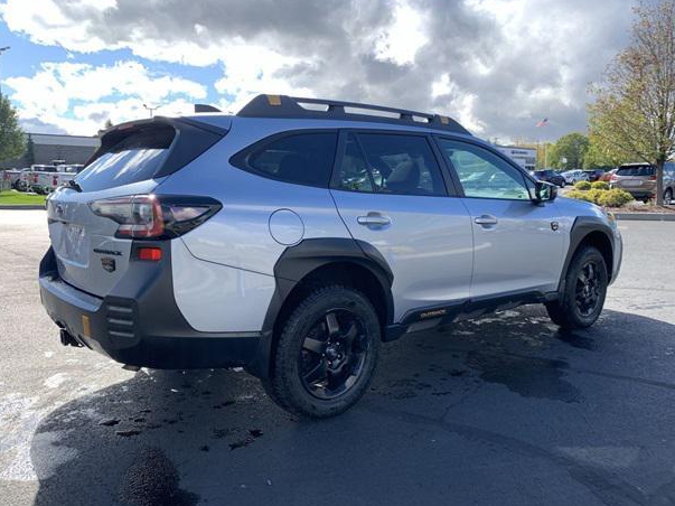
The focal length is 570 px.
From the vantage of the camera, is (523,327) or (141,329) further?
(523,327)

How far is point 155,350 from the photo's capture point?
9.47 ft

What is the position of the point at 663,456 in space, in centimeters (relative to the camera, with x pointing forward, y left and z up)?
(311, -178, -111)

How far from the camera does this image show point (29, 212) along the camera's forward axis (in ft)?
66.4

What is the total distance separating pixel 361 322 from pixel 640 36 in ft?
62.9

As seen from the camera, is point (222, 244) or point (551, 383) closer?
point (222, 244)

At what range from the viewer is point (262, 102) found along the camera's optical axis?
138 inches

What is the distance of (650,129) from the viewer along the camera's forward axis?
61.5 feet

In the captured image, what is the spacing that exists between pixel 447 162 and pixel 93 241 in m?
2.53

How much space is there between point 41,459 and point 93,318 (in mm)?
819

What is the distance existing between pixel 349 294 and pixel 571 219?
8.74 ft

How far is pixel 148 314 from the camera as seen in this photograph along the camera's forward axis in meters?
2.81

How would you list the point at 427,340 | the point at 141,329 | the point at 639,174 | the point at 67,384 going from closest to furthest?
1. the point at 141,329
2. the point at 67,384
3. the point at 427,340
4. the point at 639,174

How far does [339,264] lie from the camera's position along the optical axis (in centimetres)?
350

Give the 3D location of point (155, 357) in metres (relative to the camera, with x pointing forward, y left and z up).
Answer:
(2.90, 0.94, -0.54)

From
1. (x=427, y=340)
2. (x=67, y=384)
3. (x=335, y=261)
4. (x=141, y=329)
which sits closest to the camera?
(x=141, y=329)

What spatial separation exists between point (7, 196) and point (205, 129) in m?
28.7

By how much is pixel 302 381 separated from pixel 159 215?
1303 millimetres

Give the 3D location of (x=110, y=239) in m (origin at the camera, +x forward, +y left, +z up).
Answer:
(2.99, 1.20, 0.07)

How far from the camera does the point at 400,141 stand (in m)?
4.09

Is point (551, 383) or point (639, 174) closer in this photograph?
point (551, 383)

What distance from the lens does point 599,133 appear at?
19709 millimetres

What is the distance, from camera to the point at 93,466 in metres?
2.97
